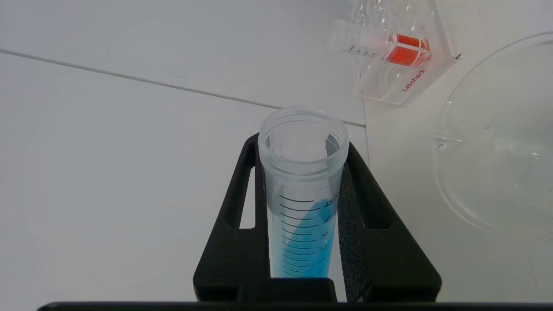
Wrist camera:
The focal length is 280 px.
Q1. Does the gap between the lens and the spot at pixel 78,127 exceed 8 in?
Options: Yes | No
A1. Yes

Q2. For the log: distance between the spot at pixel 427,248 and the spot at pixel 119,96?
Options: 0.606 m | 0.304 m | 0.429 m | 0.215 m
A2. 0.429 m

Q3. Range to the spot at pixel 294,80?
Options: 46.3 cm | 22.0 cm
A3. 46.3 cm

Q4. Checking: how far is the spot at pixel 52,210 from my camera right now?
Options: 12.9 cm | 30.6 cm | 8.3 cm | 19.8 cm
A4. 30.6 cm

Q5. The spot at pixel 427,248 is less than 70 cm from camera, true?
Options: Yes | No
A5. Yes

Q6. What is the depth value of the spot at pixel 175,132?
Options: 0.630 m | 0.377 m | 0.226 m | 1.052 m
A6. 0.377 m

